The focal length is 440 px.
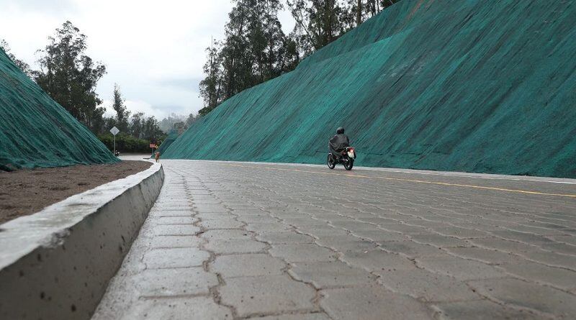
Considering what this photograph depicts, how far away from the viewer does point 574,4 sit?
55.7 ft

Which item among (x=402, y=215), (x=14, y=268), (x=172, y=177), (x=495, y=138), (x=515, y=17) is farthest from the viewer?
(x=515, y=17)

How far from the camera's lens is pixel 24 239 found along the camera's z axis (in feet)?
5.42

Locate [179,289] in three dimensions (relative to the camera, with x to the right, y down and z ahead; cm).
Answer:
(-57, 69, 233)

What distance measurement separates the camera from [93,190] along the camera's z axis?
12.0 feet

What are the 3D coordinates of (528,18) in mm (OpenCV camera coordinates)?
(10075, -5951, 18438)

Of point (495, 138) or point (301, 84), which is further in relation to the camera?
point (301, 84)

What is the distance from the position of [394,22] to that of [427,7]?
10.6 ft

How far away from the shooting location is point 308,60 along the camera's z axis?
40.5 meters

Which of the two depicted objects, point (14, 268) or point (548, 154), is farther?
point (548, 154)

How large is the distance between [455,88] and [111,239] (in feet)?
61.1

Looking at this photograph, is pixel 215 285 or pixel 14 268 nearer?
pixel 14 268

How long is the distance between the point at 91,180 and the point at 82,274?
5098mm

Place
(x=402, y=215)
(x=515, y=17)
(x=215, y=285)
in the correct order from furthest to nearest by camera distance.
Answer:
(x=515, y=17) → (x=402, y=215) → (x=215, y=285)

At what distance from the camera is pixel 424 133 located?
720 inches

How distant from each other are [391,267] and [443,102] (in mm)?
17506

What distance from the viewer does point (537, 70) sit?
15.9 m

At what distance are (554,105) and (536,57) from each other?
3.18m

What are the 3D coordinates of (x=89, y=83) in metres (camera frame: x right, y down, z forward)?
(-31.63, -12.28, 70.06)

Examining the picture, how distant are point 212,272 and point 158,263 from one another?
432 millimetres

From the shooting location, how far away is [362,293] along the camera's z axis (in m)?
2.32

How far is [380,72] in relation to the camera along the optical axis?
25.8m

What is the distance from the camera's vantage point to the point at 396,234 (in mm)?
3908
